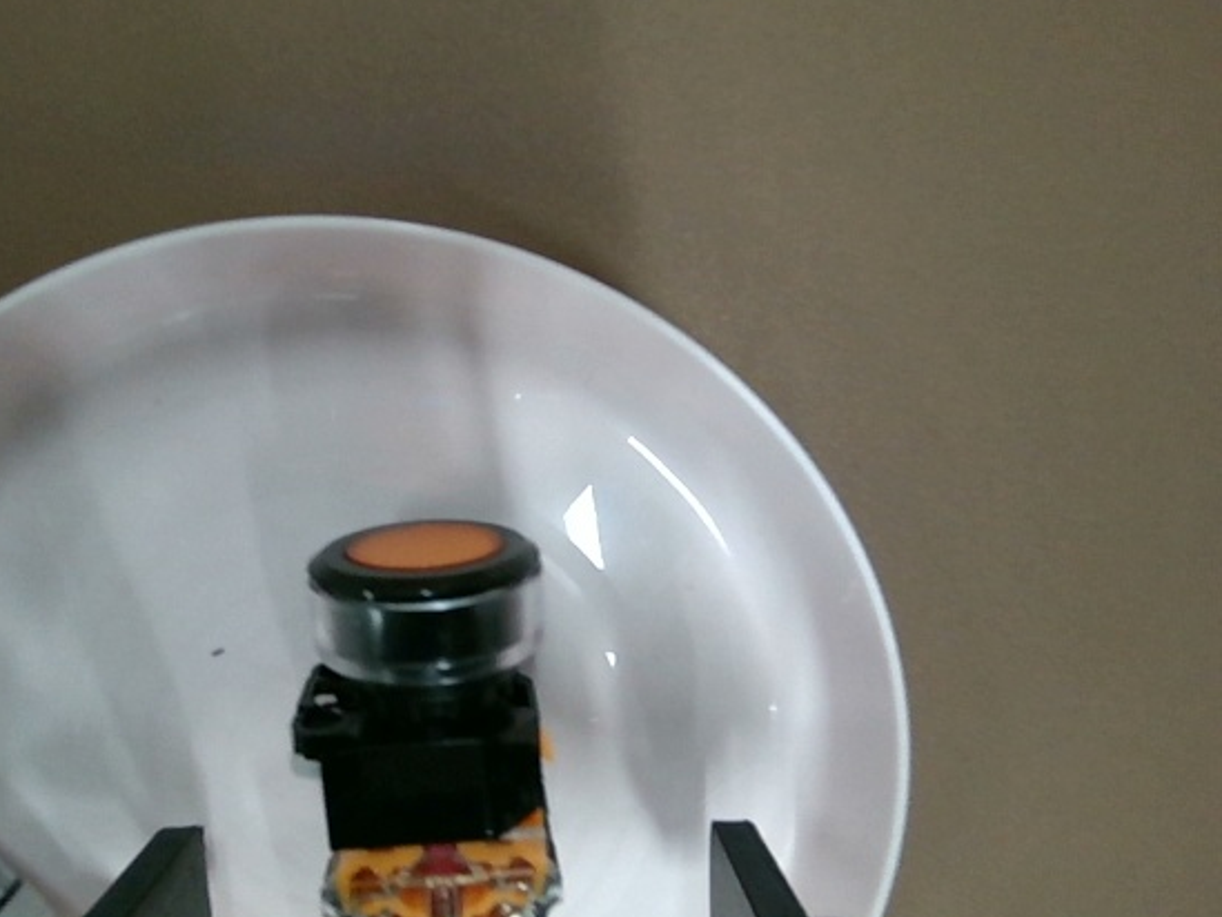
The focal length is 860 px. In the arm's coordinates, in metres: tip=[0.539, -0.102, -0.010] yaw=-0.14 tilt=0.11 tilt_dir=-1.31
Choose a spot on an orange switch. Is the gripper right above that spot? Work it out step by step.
Orange switch: pixel (428, 679)
Spot straight below the gripper: (457, 840)
Error right in the image ≈ -0.002 m
Error up in the image ≈ 0.045 m
Image right, in the arm's axes = (cos(yaw), sin(yaw)) = (cos(-0.14), sin(-0.14)) = (0.990, -0.140)
Image up, in the arm's axes = (-sin(yaw), cos(yaw)) = (0.140, 0.990)
Move = error right × image right + error up × image up = -0.002 × (0.990, -0.140) + 0.045 × (0.140, 0.990) = (0.004, 0.045) m
Target = tip + move = (0.539, -0.102) + (0.004, 0.045) = (0.543, -0.057) m
Distance to move = √(0.004² + 0.045²) = 0.045 m
Lined up (within 0.02 m)? 0.045 ≥ 0.02, so no
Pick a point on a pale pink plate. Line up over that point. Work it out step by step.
Pale pink plate: pixel (688, 546)
Spot straight below the gripper: (457, 840)
Error right in the image ≈ 0.040 m
Error up in the image ≈ 0.058 m
Image right, in the arm's axes = (cos(yaw), sin(yaw)) = (cos(-0.14), sin(-0.14)) = (0.990, -0.140)
Image up, in the arm's axes = (-sin(yaw), cos(yaw)) = (0.140, 0.990)
Move = error right × image right + error up × image up = 0.040 × (0.990, -0.140) + 0.058 × (0.140, 0.990) = (0.048, 0.052) m
Target = tip + move = (0.539, -0.102) + (0.048, 0.052) = (0.587, -0.050) m
Distance to move = √(0.048² + 0.052²) = 0.071 m
Already lined up (within 0.02 m)? 0.071 ≥ 0.02, so no
